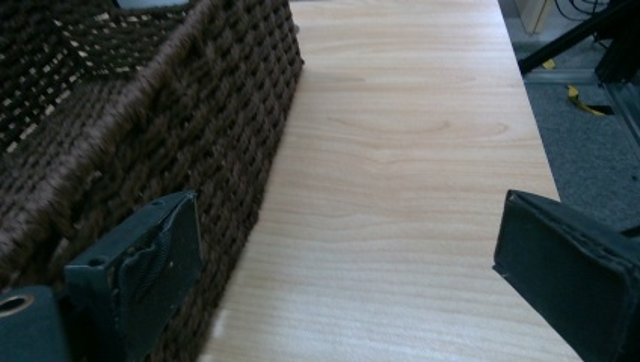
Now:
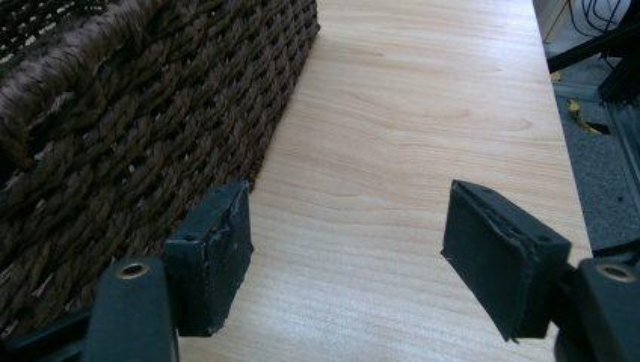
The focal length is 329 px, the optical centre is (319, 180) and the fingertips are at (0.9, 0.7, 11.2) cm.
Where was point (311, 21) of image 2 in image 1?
[295, 59]
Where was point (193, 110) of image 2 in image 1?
[195, 163]
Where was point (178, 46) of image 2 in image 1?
[176, 114]
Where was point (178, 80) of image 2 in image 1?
[180, 141]
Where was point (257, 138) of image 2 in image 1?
[255, 174]
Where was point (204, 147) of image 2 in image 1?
[208, 192]
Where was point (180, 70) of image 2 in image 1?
[180, 133]
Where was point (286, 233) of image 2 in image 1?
[289, 257]
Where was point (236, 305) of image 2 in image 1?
[249, 327]
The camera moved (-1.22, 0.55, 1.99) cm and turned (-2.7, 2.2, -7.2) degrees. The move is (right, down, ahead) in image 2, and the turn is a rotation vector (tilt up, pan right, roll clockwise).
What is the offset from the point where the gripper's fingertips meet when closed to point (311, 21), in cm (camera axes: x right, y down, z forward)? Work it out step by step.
In image 1: (295, 59)
Lens distortion: small
With the camera's turn undone = (295, 59) rotated by (2.7, -2.2, 7.2) degrees = (298, 38)
Disparity in y = 38 - 21 = 17 px
Pixels from centre = 38 - 180 = -142 px
Depth = (focal length · move down - pixels from centre · move ahead) / disparity = (329 · 0.55 - (-142) · 1.99) / 17 = (180.95 - (-282.58)) / 17 = 463.53 / 17 = 27.3 cm
Right of the camera = (x - centre x) · depth / focal length = (311 - 319) · 27.3 / 329 = -0.7 cm
Down from the camera = (y - centre y) · depth / focal length = (21 - 180) · 27.3 / 329 = -13.2 cm
From the fingertips = (right, down, depth) - fingertips = (-0.7, -13.2, 27.3) - (0.9, 0.7, 11.2) = (-1.6, -13.9, 16.1) cm
Would closing now pinch that exact spot? no
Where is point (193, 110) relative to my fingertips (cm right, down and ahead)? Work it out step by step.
In image 1: (195, 163)
Lens distortion: small
With the camera's turn undone = (195, 163) rotated by (2.7, -2.2, 7.2) degrees = (184, 131)
Disparity in y = 131 - 110 = 21 px
Pixels from centre = 131 - 180 = -49 px
Depth = (focal length · move down - pixels from centre · move ahead) / disparity = (329 · 0.55 - (-49) · 1.99) / 21 = (180.95 - (-97.51)) / 21 = 278.46 / 21 = 13.3 cm
Right of the camera = (x - centre x) · depth / focal length = (193 - 319) · 13.3 / 329 = -5.1 cm
Down from the camera = (y - centre y) · depth / focal length = (110 - 180) · 13.3 / 329 = -2.8 cm
From the fingertips = (right, down, depth) - fingertips = (-5.1, -2.8, 13.3) - (0.9, 0.7, 11.2) = (-6.0, -3.5, 2.1) cm
Would closing now pinch that exact spot? no
